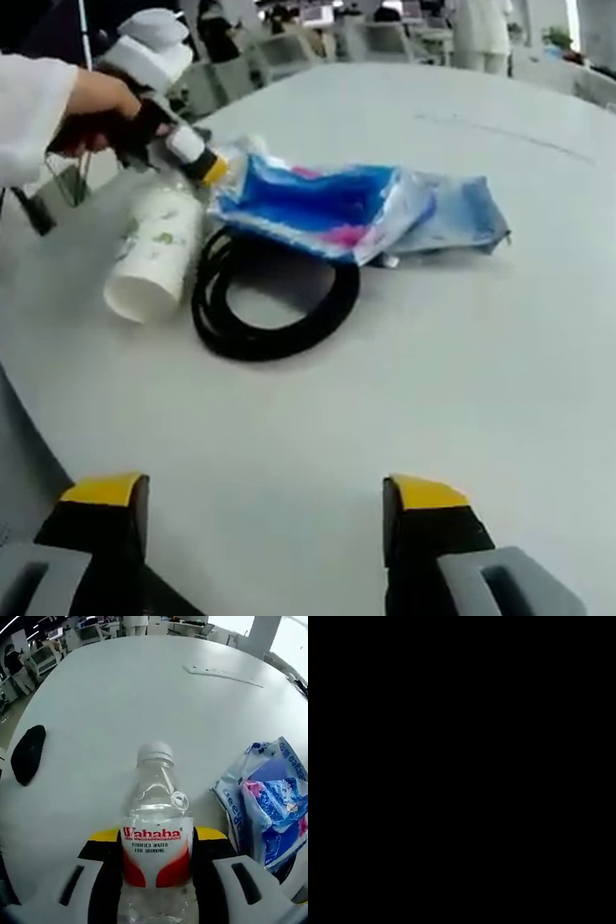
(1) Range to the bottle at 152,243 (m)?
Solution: 0.196 m
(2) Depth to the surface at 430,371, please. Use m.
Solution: 0.166 m
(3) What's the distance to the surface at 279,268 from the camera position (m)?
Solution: 0.236 m
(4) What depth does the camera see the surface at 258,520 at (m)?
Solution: 0.127 m
